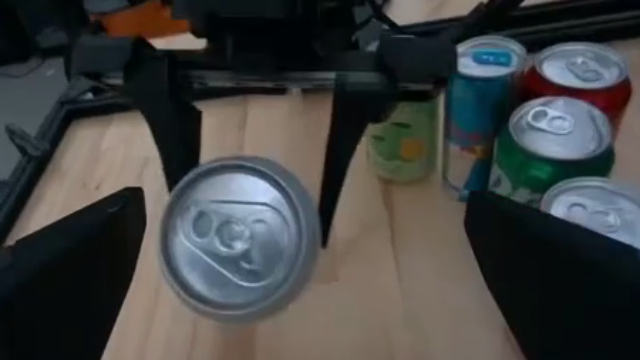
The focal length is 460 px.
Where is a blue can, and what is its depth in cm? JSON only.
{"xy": [482, 91], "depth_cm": 31.4}
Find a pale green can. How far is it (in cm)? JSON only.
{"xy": [403, 135], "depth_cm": 37.6}
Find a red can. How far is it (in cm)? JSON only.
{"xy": [580, 70], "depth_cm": 30.7}
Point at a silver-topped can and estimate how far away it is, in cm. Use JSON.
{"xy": [599, 204], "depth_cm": 23.3}
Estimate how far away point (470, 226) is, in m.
0.108
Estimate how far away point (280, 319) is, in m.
0.349
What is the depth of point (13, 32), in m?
2.693
